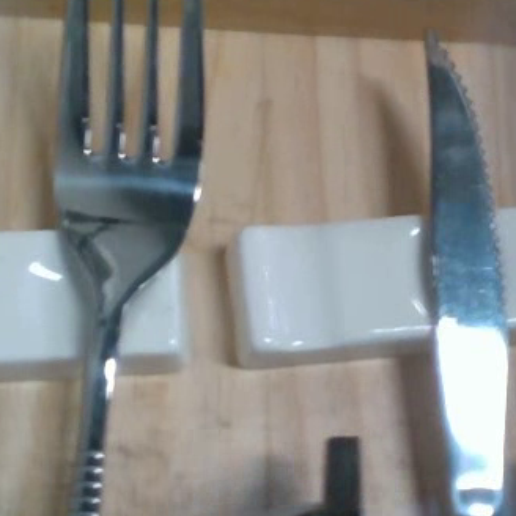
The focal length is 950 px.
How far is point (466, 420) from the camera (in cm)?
22.6
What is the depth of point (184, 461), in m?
0.224
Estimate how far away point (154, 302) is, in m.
0.215
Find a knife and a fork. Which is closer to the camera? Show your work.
Knife: pixel (466, 290), depth ≈ 22.5 cm
Fork: pixel (115, 219), depth ≈ 20.5 cm
Depths: 20.5 < 22.5
Closer to the camera: fork
